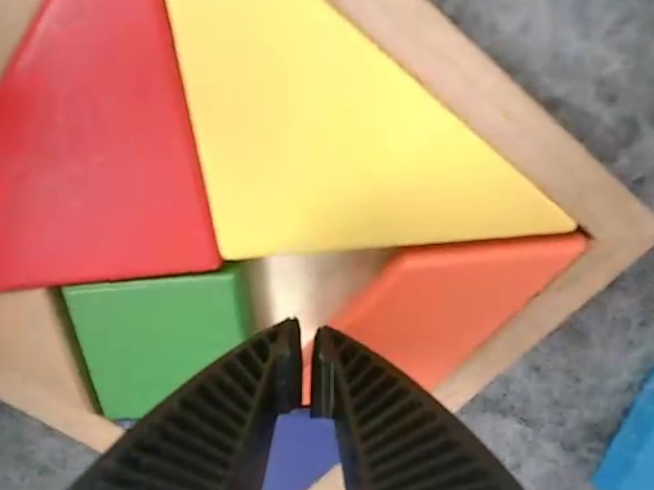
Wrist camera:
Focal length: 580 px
**How far away from the viewer does the surface at x=591, y=489 sit? Tell me briefly.**
Somewhere near 15 centimetres.

**How far away from the viewer does the surface at x=239, y=19 sit? Tell me briefly.**
Somewhere near 10 centimetres.

**How far away from the viewer does the surface at x=563, y=401 sit? Tell me briefly.**
Somewhere near 14 centimetres.

**How far away from the viewer does the surface at x=4, y=421 sit? Tell me briefly.**
Somewhere near 15 centimetres.

